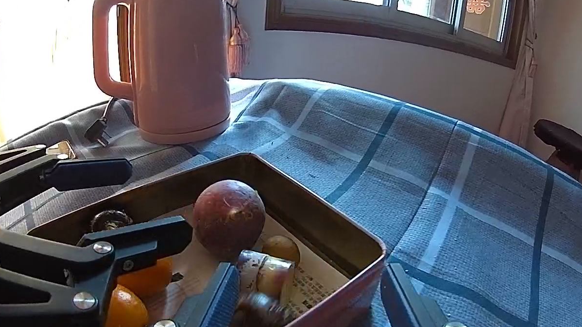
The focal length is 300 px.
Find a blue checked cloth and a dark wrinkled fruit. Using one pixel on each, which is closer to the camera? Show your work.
Blue checked cloth: pixel (519, 252), depth ≈ 22.3 cm
Dark wrinkled fruit: pixel (227, 210), depth ≈ 17.3 cm
Compare the depths: 17.3 < 22.3
Closer: dark wrinkled fruit
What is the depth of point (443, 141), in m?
0.31
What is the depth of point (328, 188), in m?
0.29
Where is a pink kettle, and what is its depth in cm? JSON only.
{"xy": [179, 88], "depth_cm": 32.4}
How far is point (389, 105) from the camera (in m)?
0.36
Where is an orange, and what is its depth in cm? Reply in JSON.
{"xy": [128, 314], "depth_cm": 12.6}
